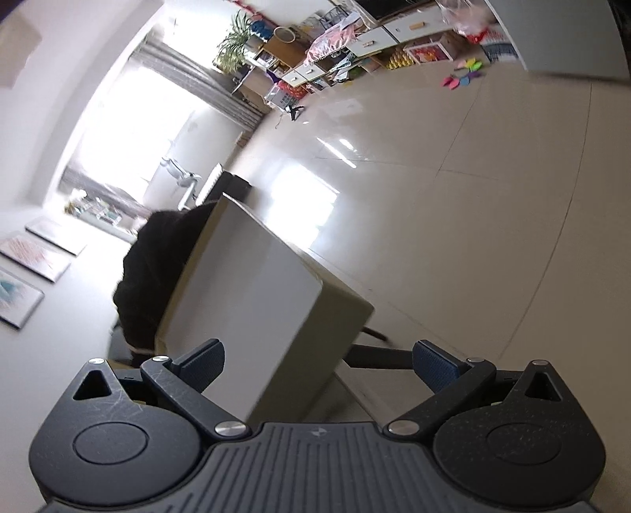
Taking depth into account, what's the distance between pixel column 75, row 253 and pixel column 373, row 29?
309 cm.
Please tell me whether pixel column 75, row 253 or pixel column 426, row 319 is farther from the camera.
Pixel column 75, row 253.
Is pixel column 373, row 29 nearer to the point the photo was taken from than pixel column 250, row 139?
Yes.
